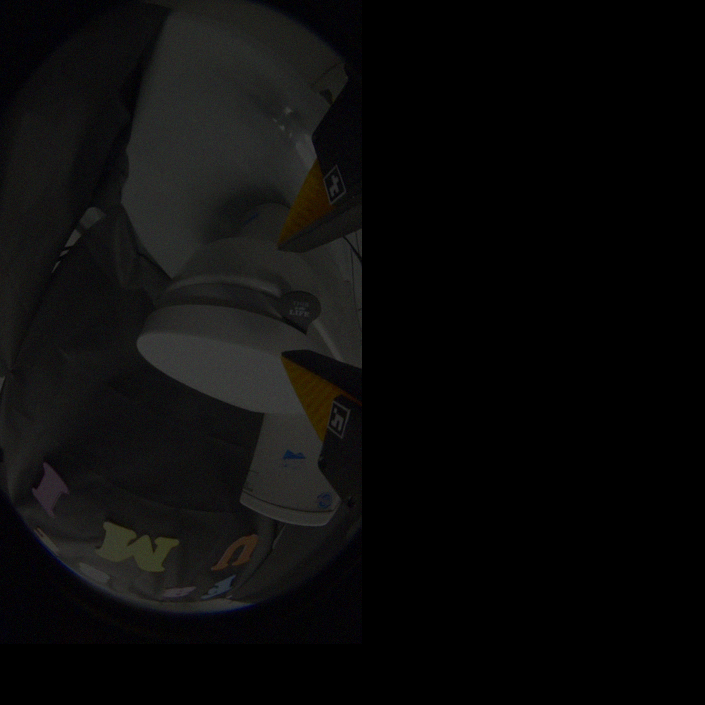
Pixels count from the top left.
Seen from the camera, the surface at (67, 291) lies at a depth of seventy centimetres.
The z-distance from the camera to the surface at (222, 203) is forty-seven centimetres.
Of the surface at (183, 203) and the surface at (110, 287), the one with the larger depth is the surface at (110, 287).
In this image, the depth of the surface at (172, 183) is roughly forty-nine centimetres.
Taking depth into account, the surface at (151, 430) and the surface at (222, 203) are ninety-two centimetres apart.
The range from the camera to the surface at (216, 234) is fifty-seven centimetres.
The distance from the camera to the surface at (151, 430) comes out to eighty-five centimetres.
